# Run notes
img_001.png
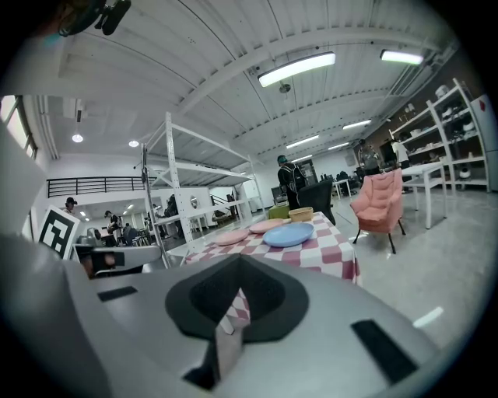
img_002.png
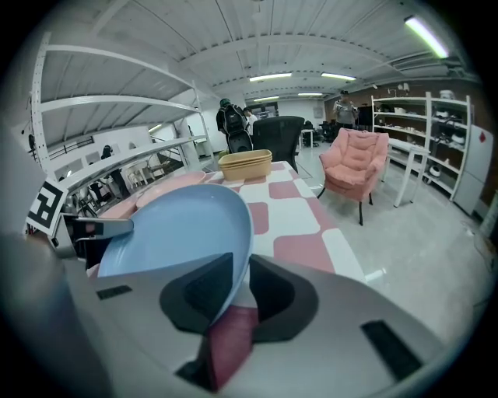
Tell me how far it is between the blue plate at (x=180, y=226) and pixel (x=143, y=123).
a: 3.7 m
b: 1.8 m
b
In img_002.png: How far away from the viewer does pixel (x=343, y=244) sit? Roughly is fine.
0.1 m
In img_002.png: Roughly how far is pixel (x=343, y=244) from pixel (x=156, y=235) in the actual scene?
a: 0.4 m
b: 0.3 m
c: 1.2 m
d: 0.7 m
b
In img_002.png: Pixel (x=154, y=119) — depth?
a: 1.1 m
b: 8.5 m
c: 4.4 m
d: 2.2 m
a
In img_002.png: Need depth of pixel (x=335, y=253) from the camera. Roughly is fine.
0.1 m
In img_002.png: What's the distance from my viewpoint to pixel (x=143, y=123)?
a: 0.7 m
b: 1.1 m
b
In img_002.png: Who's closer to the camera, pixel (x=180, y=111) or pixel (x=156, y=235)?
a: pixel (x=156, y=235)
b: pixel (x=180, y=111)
a
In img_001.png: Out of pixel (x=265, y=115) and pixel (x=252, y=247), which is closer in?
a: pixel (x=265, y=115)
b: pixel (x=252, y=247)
b
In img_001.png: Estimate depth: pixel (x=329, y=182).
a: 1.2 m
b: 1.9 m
a
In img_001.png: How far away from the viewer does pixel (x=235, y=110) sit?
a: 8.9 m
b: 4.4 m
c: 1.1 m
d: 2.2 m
d
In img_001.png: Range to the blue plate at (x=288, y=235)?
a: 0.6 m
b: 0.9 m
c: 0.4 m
a
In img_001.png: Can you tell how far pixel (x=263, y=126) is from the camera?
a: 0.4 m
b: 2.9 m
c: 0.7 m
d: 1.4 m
b
